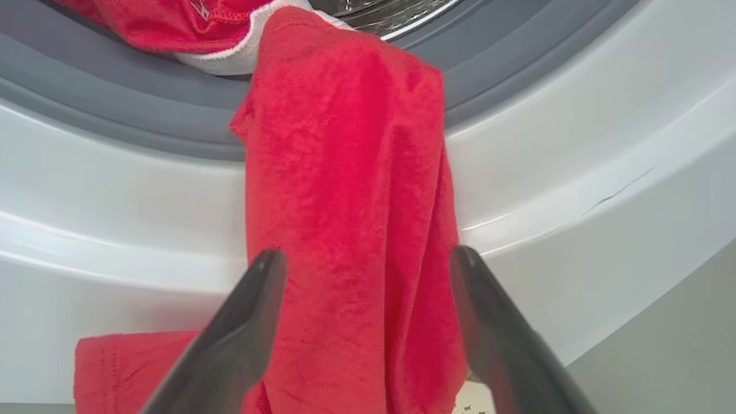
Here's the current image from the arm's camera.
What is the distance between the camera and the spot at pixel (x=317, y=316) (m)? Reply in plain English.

Its depth is about 0.179 meters.

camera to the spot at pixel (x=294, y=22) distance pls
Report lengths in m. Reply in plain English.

I'd estimate 0.194 meters.

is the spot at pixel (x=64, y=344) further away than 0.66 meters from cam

No

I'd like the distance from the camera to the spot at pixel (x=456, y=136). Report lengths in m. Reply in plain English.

Depth: 0.201 meters.

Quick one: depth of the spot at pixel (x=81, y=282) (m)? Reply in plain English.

Around 0.232 meters.

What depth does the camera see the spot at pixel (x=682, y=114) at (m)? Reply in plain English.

Maybe 0.189 meters.

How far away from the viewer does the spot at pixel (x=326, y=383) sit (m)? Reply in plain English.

Approximately 0.187 meters.

